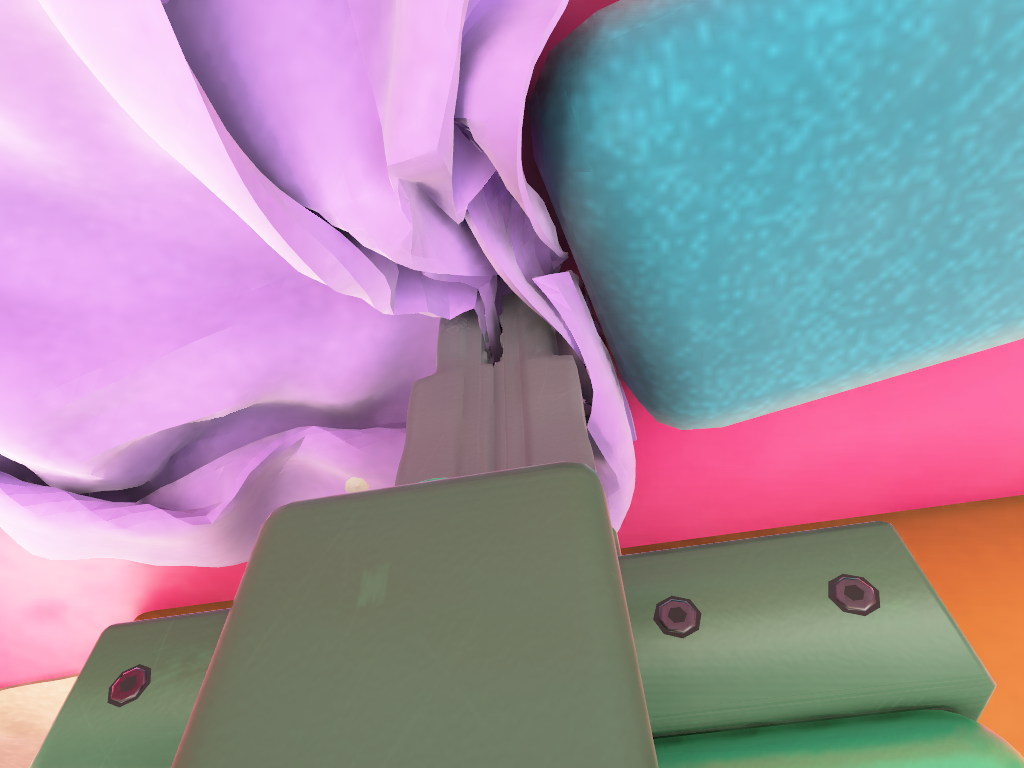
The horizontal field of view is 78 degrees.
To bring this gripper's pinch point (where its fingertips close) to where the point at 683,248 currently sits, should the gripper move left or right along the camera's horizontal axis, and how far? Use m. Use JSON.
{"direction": "right", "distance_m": 0.031}

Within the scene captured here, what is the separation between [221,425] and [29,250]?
58mm

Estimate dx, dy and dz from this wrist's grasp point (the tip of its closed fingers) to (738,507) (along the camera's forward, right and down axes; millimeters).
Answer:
(48, 75, 50)

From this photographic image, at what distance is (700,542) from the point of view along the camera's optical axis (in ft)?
0.703

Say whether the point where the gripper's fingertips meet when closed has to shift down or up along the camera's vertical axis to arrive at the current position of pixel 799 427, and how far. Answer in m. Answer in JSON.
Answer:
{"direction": "down", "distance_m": 0.022}

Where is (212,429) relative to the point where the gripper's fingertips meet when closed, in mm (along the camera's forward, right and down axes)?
(11, -78, 22)

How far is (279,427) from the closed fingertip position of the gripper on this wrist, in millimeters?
66

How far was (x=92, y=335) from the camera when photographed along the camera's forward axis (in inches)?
5.18

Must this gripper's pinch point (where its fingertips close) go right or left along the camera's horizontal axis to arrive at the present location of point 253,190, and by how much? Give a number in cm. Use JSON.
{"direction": "left", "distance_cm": 3.5}

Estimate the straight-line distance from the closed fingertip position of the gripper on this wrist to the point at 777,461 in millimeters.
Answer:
95

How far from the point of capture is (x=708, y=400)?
0.420ft

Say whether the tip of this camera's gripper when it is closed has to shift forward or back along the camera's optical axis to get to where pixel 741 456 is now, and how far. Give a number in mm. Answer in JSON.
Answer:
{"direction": "forward", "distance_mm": 32}

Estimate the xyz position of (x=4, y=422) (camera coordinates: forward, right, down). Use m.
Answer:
(0.124, -0.099, 0.007)

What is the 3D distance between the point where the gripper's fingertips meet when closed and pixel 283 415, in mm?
63

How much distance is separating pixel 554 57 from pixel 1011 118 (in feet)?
0.222

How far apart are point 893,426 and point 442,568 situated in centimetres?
17.7

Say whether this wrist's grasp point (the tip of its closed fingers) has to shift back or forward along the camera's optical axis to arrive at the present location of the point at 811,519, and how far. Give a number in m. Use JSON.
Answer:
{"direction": "forward", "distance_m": 0.053}

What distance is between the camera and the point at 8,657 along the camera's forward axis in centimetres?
25.4

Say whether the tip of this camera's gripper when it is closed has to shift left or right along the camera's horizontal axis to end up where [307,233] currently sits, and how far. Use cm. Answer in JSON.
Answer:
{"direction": "left", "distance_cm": 3.0}

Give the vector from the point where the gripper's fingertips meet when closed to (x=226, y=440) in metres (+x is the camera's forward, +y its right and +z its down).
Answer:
(0.015, -0.075, 0.025)
